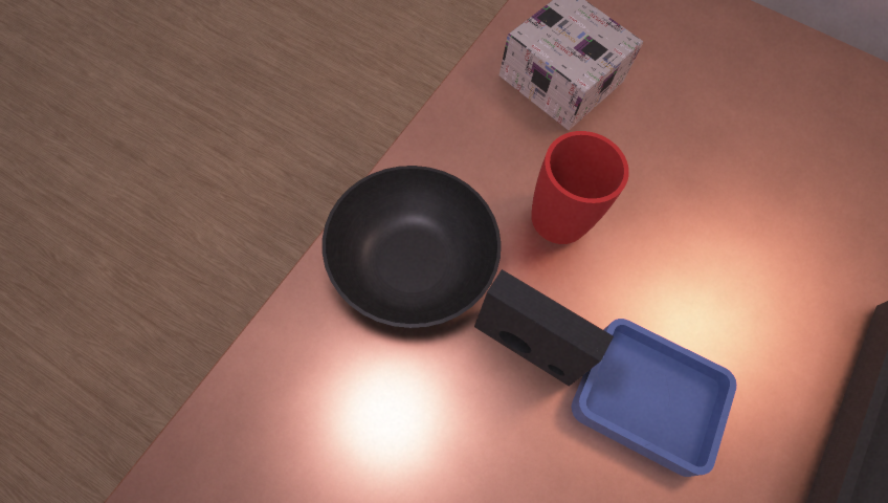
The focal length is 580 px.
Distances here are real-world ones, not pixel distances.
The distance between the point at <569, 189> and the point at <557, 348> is 17.7 cm.
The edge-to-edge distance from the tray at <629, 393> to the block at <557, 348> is 0.5 cm.
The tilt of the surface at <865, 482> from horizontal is 0°.
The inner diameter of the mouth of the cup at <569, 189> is 6.0 cm.
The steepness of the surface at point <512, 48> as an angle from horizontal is 90°.
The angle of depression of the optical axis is 65°.
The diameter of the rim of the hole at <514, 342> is 3.0 cm.
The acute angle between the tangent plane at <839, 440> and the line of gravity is 0°.
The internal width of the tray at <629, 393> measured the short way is 7.9 cm.
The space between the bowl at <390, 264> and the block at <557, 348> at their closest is 0.4 cm.
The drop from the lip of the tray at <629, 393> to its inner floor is 1.8 cm.
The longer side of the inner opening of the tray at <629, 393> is 9.9 cm.
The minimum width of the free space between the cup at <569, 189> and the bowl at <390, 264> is 4.0 cm.
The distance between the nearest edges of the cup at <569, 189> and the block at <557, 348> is 8.0 cm.
